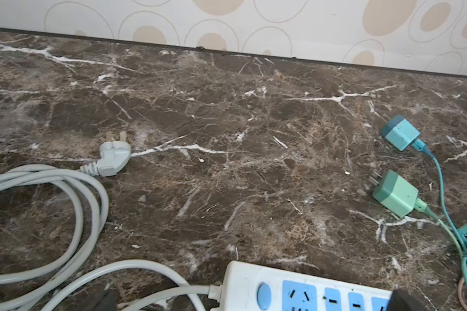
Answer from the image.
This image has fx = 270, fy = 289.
Would moving the gripper ahead by 180 mm carry its fingertips past the green adapter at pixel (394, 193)?
Answer:
no
What camera-frame translation would place the green adapter at pixel (394, 193) exactly where the white power strip at pixel (275, 304) is (left/right, up/down, forward/back)? No need to be exact.
Answer:
164 mm left; 78 mm down; 108 mm back
Determine whether the white plug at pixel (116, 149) lies to the right or left of the gripper in image coordinates.
Answer:
left
To get the white power strip to the white plug, which way does it have to go in the frame: down or up?
Answer:
up
